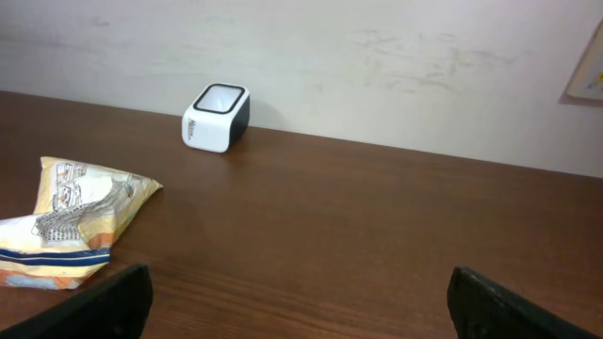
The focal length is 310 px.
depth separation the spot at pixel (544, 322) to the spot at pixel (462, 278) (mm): 27
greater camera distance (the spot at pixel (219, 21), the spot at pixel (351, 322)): spot at pixel (219, 21)
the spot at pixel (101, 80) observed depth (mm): 678
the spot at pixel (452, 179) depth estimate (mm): 522
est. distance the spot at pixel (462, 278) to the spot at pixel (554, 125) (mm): 626
